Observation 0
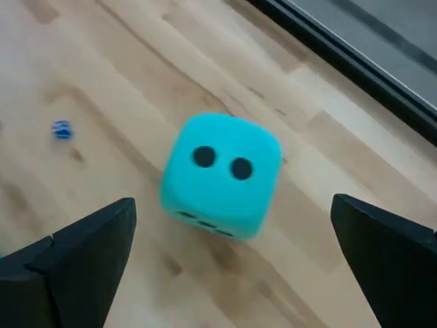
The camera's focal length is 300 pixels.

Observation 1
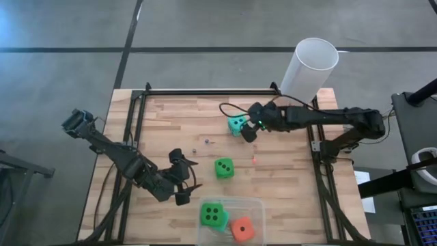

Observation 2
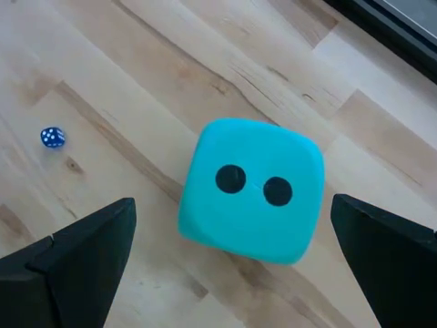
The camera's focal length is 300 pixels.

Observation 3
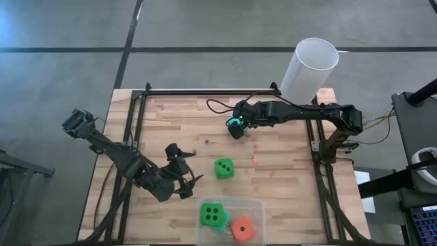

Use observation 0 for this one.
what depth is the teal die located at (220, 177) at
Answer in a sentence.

From the lens, the teal die located at (220, 177) is about 21.1 centimeters away.

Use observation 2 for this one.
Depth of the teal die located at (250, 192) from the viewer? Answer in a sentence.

The camera depth at the teal die located at (250, 192) is 17.2 centimeters.

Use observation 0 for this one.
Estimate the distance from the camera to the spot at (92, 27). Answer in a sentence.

From where the picture was taken, the spot at (92, 27) is about 35.1 centimeters away.

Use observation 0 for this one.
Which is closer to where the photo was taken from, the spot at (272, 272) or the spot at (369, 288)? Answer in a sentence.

Of the spot at (369, 288) and the spot at (272, 272), the one nearer the lens is the spot at (369, 288).

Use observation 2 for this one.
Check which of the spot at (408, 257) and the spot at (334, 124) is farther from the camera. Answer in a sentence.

Of the spot at (408, 257) and the spot at (334, 124), the more remote from the camera is the spot at (334, 124).

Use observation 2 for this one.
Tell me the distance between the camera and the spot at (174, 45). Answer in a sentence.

The spot at (174, 45) appears at a camera distance of 27.9 centimeters.

